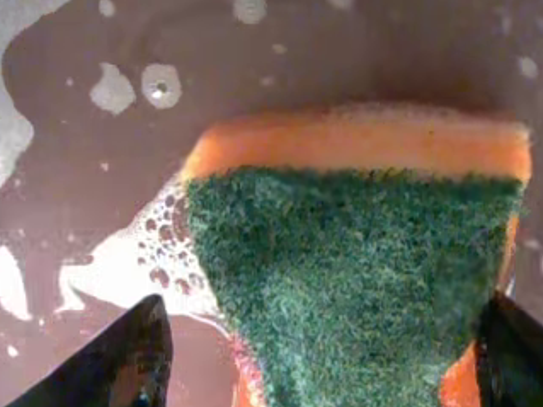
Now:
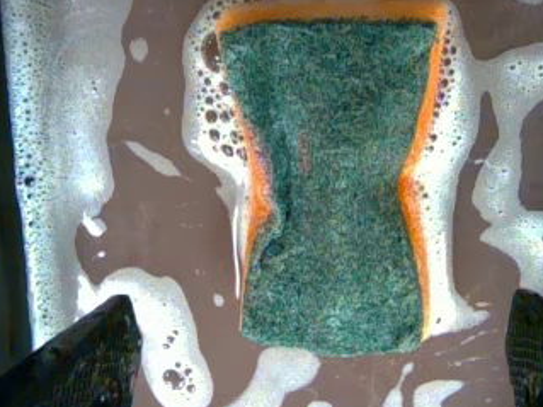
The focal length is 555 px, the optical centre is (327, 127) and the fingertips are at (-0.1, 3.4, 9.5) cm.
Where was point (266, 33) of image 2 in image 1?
[255, 190]
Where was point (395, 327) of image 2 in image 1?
out of view
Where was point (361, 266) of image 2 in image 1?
out of view
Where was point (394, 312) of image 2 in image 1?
out of view
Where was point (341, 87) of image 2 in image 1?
[370, 279]
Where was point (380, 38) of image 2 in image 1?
[434, 213]
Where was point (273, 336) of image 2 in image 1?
out of view
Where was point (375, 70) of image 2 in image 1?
[424, 259]
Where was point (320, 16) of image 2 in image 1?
[339, 165]
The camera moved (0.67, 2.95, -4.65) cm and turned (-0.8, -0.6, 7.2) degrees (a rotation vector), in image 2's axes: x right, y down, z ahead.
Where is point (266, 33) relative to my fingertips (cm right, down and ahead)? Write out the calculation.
In image 1: (255, 190)
Lens distortion: small
With the camera's turn undone = (255, 190) rotated by (0.8, 0.6, -7.2) degrees = (269, 190)
Disparity in y = 190 − 33 = 157 px
Pixels from centre = 190 − 127 = 63 px
Depth = (focal length × move down − pixels from centre × move ahead) ÷ disparity = (555 × 2.95 − 63 × (-4.65)) ÷ 157 = (1637.25 − (-292.95)) ÷ 157 = 1930.2 ÷ 157 = 12.3 cm
Right of the camera = (x − centre x) × depth ÷ focal length = (266 − 327) × 12.3 ÷ 555 = -1.4 cm
Down from the camera = (y − centre y) × depth ÷ focal length = (33 − 127) × 12.3 ÷ 555 = -2.1 cm
Offset = (right, down, depth) − fingertips = (-1.4, -2.1, 12.3) − (-0.1, 3.4, 9.5) = (-1.3, -5.5, 2.8) cm
Between the fingers? no
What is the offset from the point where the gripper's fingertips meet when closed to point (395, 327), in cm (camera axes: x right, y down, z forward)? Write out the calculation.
In image 1: out of view, so can't triangulate
Depth by eye ≈ 14.5 cm
Right of the camera = (x − centre x) × depth ÷ focal length = (395 − 327) × 14.5 ÷ 555 = 1.8 cm
Down from the camera = (y − centre y) × depth ÷ focal length = (327 − 127) × 14.5 ÷ 555 = 5.2 cm
Offset = (right, down, depth) − fingertips = (1.8, 5.2, 14.5) − (-0.1, 3.4, 9.5) = (1.9, 1.8, 5.0) cm
Between the fingers? no
